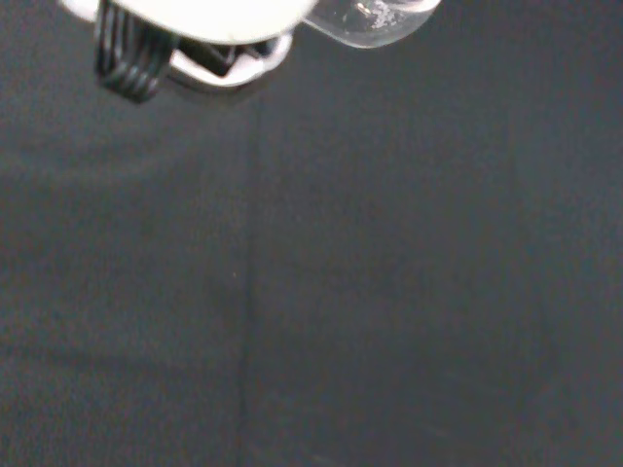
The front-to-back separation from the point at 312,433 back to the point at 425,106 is 0.151 meters.
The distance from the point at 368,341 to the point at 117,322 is 0.138 meters.
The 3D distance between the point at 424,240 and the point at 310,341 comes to 0.117 meters.
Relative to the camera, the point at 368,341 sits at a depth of 0.341 meters.
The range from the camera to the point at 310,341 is 0.324 meters.
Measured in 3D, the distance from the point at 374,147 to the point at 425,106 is 0.072 meters.
